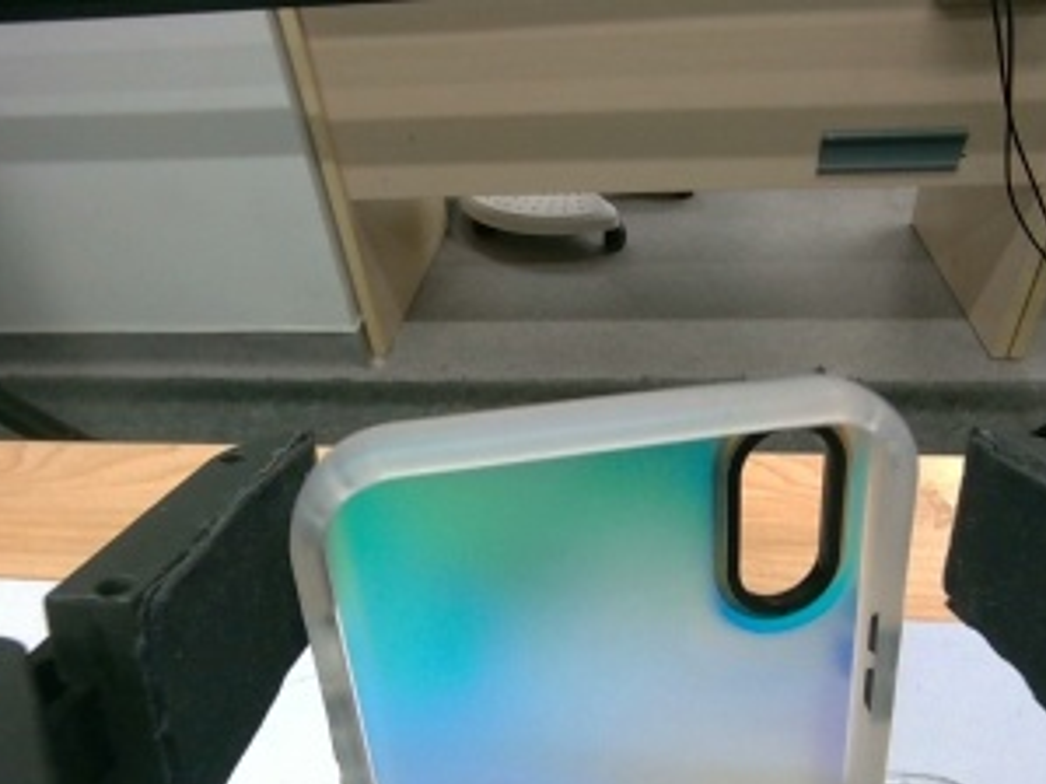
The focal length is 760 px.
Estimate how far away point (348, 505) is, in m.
0.076
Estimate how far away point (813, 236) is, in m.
1.805
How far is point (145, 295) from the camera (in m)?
1.442
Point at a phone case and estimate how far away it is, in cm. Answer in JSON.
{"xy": [564, 691], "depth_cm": 8.9}
